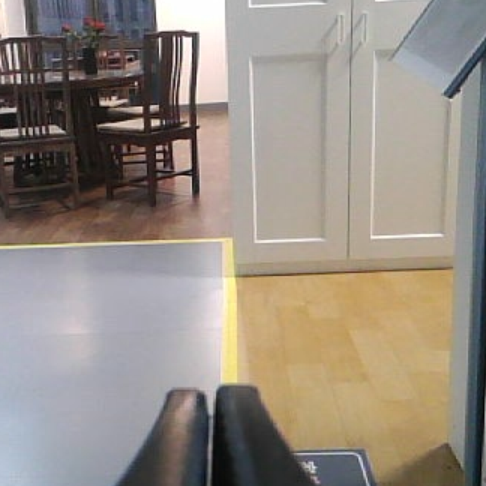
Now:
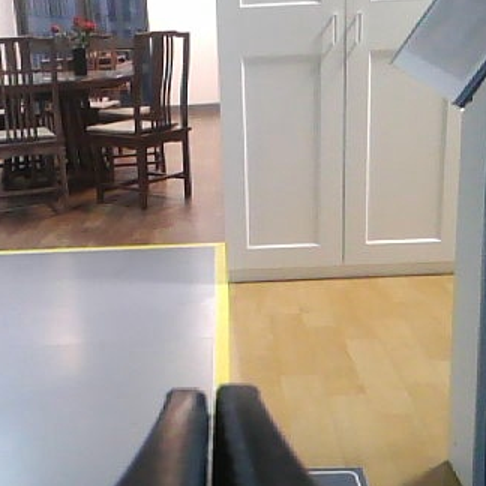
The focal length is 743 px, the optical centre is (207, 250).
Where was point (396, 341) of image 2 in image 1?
[399, 332]
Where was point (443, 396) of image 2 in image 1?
[444, 384]
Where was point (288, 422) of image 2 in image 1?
[294, 408]
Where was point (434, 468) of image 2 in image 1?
[434, 450]
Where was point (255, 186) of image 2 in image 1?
[262, 182]
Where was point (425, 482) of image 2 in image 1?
[425, 464]
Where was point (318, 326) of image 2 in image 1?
[323, 318]
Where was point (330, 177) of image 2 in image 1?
[336, 173]
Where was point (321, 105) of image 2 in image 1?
[327, 103]
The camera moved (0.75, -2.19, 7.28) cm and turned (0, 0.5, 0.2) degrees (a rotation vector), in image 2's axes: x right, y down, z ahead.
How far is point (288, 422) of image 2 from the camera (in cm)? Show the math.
Match in image 1: (294, 408)
Lens distortion: small
Without the rotation = (294, 408) rotated by (0, -0.5, -0.2) degrees = (288, 408)
Parallax in y = 408 - 422 = -14 px
Pixels from centre = 408 - 250 = 158 px
Depth = (focal length * move down - pixels from centre * move ahead) / parallax = (743 * (-2.19) - 158 * 7.28) / (-14) = (-1627.17 - 1150.24) / (-14) = -2777.41 / (-14) = 198.4 cm
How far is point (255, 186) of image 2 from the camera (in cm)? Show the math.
Match in image 1: (262, 182)
Lens distortion: small
Without the rotation = (262, 182) rotated by (0, -0.5, -0.2) degrees = (255, 182)
Parallax in y = 182 - 186 = -4 px, too small to triangulate
Depth by eye: about 282.3 cm
